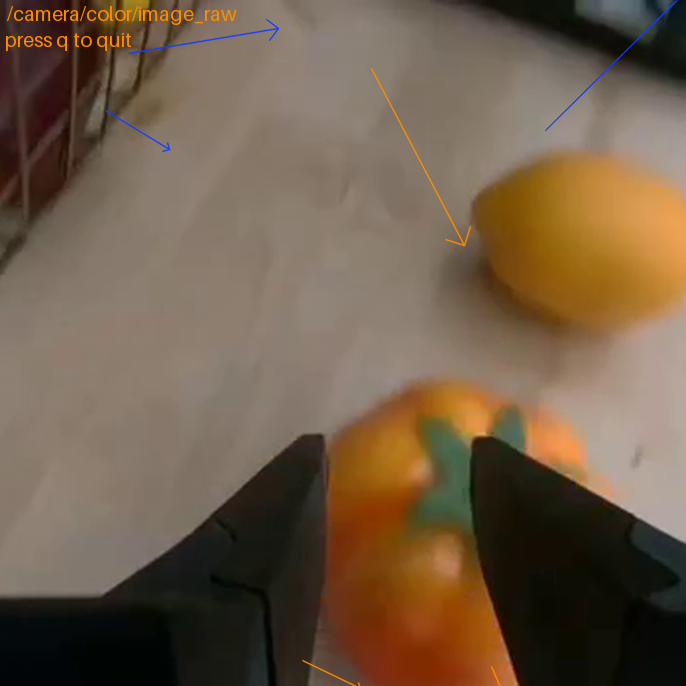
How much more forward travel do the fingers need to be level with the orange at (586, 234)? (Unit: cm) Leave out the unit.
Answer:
11.1
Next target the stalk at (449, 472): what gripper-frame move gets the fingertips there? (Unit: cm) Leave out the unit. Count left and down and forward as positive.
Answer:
-1.3, 1.7, 2.6
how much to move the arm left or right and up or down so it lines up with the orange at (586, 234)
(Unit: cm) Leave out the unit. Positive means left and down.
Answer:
-6.8, -2.0
